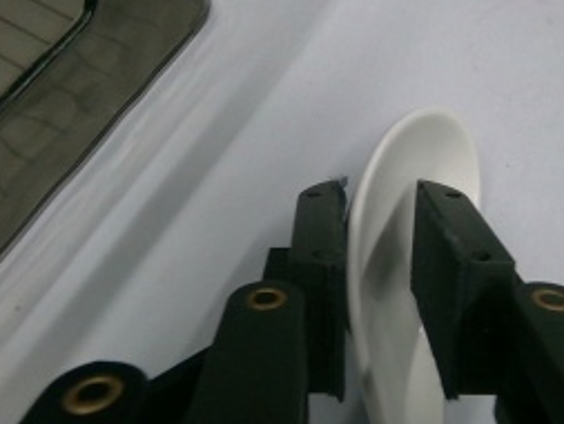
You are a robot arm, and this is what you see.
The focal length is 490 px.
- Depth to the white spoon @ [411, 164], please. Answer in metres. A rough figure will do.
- ~0.10 metres
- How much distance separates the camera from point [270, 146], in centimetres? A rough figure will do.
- ~13 centimetres
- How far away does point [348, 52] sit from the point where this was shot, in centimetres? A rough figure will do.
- ~14 centimetres
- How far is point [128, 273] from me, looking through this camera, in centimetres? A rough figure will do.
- ~13 centimetres
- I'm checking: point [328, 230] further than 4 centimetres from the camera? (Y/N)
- Y
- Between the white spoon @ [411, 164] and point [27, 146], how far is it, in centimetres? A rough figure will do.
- ~9 centimetres
